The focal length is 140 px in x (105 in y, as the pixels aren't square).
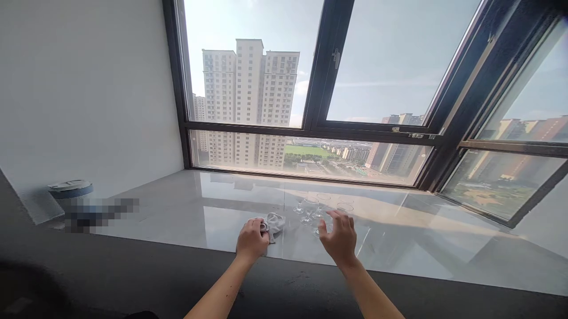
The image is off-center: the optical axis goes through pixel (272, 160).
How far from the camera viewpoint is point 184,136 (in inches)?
39.65

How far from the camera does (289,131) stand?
1.023m

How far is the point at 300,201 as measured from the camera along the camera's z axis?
0.607 metres

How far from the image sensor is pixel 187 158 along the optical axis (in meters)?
1.089

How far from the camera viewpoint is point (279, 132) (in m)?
1.071

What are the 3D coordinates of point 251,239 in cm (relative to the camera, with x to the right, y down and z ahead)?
(-6.1, 30.1, 39.4)

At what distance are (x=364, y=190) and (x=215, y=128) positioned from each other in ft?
3.963

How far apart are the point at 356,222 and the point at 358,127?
837 millimetres

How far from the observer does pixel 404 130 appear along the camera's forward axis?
890mm

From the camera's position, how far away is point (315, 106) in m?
0.835

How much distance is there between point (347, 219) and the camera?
362mm

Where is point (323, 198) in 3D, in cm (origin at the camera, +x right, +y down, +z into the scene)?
(20.2, 20.4, 55.2)

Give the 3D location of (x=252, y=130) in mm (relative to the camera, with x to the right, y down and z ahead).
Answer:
(-161, -315, 1109)

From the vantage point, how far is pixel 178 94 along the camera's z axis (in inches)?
34.83
